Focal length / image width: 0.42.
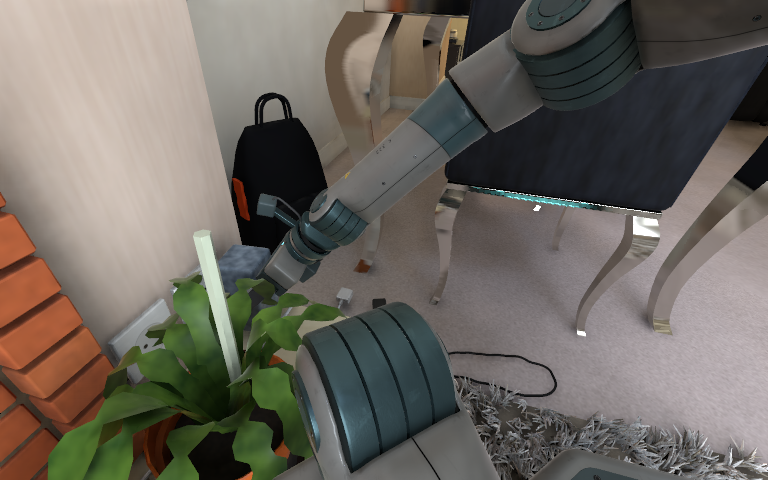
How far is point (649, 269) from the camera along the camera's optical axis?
3.980ft

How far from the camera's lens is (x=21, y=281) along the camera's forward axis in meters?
0.281

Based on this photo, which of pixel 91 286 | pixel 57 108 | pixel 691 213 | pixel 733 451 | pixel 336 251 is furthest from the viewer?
pixel 691 213

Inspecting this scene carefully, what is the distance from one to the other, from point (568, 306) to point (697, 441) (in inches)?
16.13

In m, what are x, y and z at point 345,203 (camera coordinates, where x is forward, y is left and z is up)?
(0.445, 0.051, 0.048)

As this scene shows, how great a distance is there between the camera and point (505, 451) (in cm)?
64.9

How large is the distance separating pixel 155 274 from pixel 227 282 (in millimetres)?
110

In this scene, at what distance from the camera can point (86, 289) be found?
0.374 metres

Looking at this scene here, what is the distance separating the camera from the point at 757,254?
52.40 inches

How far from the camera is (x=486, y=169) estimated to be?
2.411 ft

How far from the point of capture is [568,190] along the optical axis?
71.8cm

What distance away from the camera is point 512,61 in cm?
32.0

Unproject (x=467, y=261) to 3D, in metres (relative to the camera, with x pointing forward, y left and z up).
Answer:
(1.201, -0.298, -0.077)

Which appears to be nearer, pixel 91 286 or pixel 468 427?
pixel 468 427

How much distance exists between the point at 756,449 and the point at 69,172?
4.054 ft

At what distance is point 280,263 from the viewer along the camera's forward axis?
48.1 centimetres

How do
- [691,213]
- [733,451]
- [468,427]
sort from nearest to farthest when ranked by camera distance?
[468,427] < [733,451] < [691,213]

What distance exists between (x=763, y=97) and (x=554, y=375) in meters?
4.155

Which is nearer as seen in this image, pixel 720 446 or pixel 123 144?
pixel 123 144

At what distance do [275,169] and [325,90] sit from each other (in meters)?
0.902

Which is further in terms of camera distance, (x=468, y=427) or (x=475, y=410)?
(x=475, y=410)

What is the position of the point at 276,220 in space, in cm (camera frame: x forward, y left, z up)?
(104.3, 33.4, 6.1)

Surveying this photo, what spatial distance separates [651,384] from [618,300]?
30.8 centimetres
